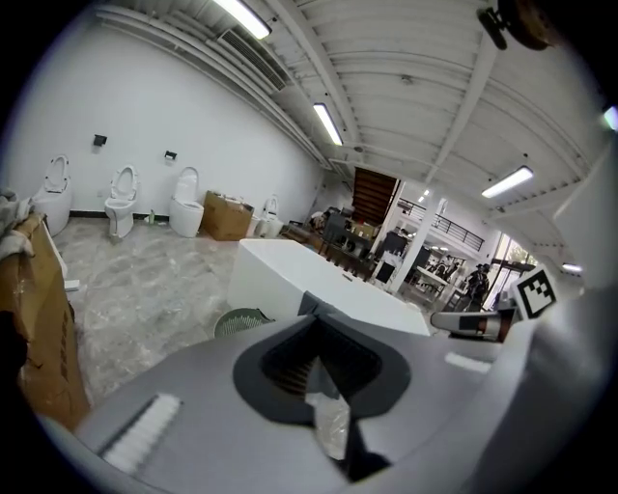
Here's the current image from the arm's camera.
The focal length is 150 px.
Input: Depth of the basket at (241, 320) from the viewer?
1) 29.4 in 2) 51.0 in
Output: 1
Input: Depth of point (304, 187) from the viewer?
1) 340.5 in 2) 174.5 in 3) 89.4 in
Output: 2
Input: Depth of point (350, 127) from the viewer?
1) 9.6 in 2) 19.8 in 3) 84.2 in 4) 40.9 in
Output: 3
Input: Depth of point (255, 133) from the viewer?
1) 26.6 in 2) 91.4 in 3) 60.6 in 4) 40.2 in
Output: 2
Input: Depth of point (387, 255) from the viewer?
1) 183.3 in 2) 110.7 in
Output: 2
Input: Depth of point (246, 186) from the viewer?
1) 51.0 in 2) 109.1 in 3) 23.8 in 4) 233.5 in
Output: 2
